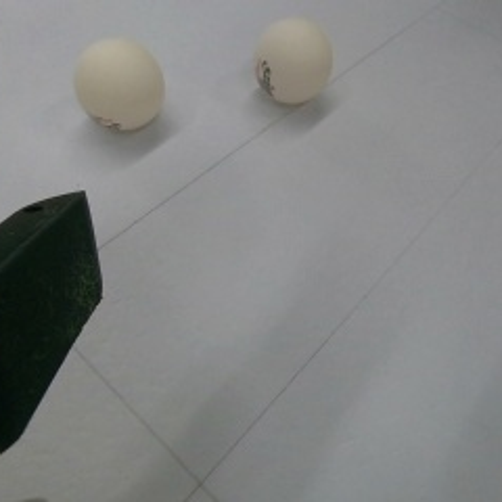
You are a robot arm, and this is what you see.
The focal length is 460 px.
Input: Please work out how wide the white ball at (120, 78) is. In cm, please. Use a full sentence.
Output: The real width of the white ball at (120, 78) is roughly 3.7 cm.
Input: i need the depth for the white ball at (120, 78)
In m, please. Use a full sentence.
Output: The distance between the lens and the white ball at (120, 78) is 0.194 m.
